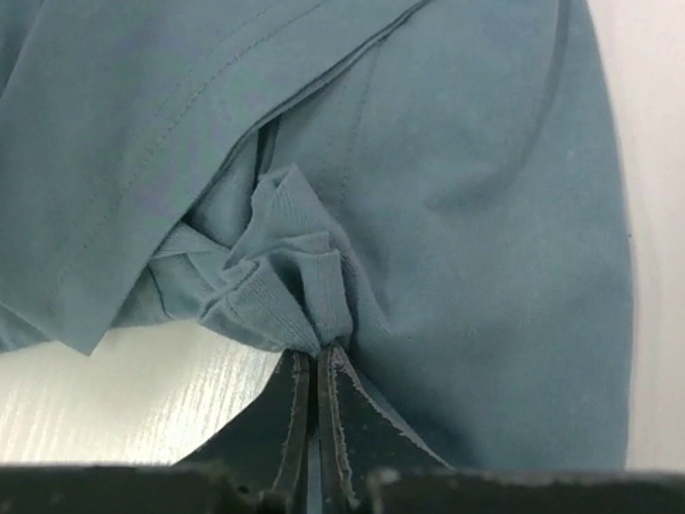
- Estimate the distance between the camera and pixel x=109, y=276.
A: 13.9 inches
B: 6.8 inches
- B
- Is it pixel x=96, y=267 or pixel x=161, y=336 that's farther from the camera?
A: pixel x=96, y=267
B: pixel x=161, y=336
- B
- how much further back is pixel x=653, y=441 compared to pixel x=291, y=317
A: 2.5 inches
B: 1.2 inches
- B
- which one closer to camera, pixel x=252, y=116 or pixel x=178, y=393?
A: pixel x=178, y=393
B: pixel x=252, y=116
- B
- Measure how far pixel x=653, y=441 and pixel x=109, y=276 are from each other.
A: 23.1 inches
B: 15.1 inches
C: 6.5 inches
D: 9.9 inches
- C
- Report the point-to-point distance between pixel x=291, y=317 and pixel x=178, y=393.
A: 10.9 inches
B: 2.9 inches
C: 5.6 inches
- B
- Measure how far pixel x=161, y=336 and pixel x=252, y=116 are from each other.
A: 3.2 inches
B: 1.5 inches
- A
